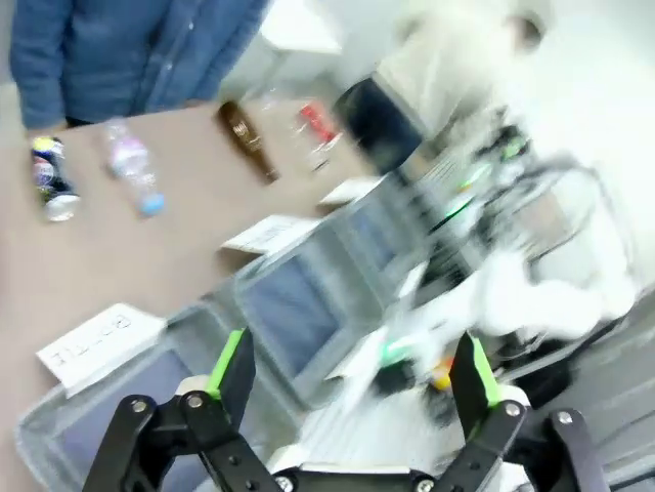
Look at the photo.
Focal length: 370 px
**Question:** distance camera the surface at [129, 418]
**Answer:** Roughly 8.1 cm

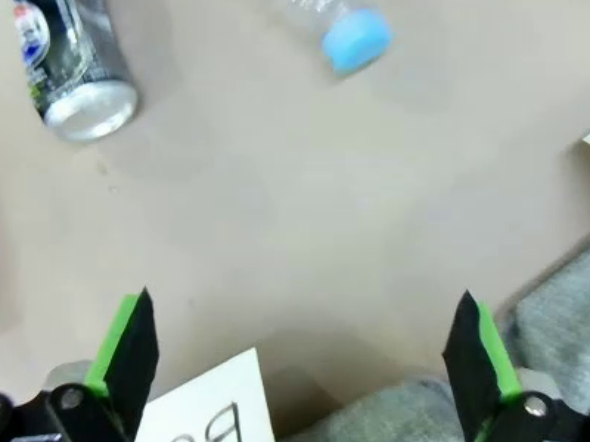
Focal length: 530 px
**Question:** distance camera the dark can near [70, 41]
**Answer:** Roughly 25.6 cm

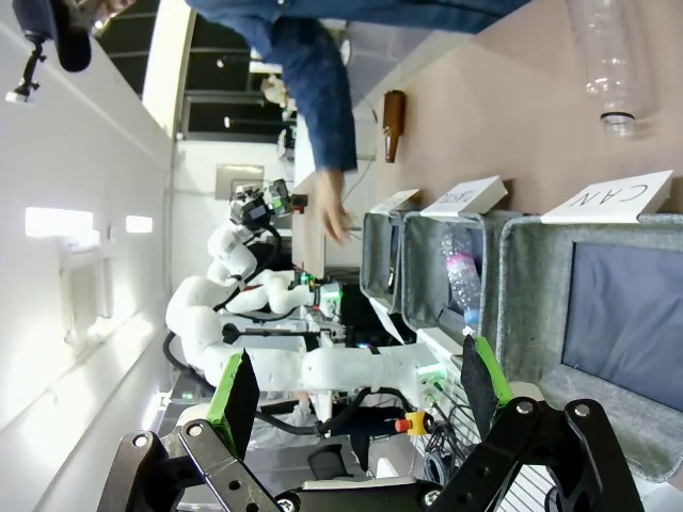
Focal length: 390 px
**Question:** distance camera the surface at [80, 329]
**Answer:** Roughly 251.1 cm

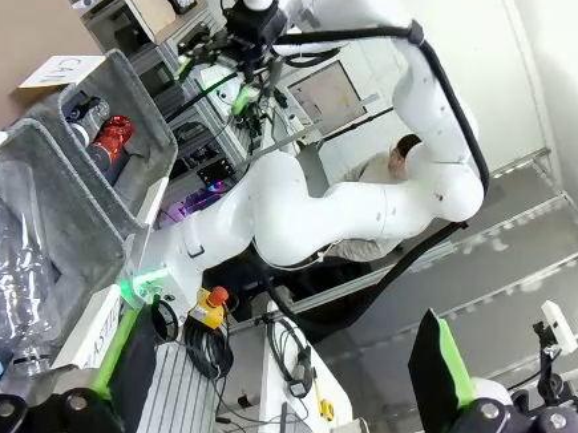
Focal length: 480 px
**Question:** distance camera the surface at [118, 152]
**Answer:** Roughly 75.6 cm

